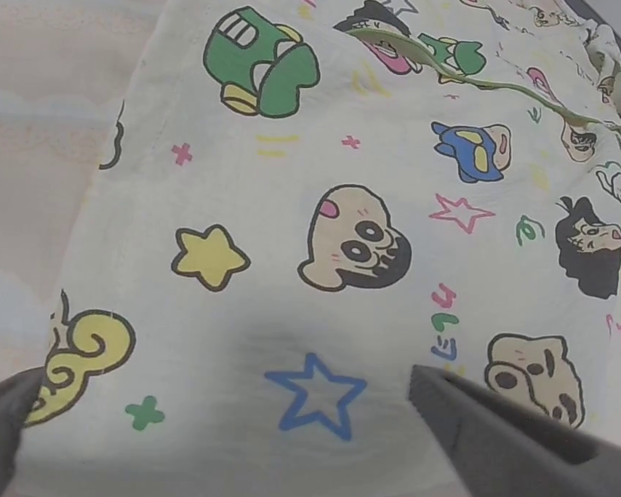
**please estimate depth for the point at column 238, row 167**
12.0 centimeters

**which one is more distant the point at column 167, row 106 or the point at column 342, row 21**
The point at column 342, row 21

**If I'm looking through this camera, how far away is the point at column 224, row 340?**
9.5 centimeters

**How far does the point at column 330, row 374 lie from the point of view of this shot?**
10.4 centimeters

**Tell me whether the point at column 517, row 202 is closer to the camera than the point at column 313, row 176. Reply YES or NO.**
NO

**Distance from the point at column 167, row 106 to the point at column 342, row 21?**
13.3 centimeters

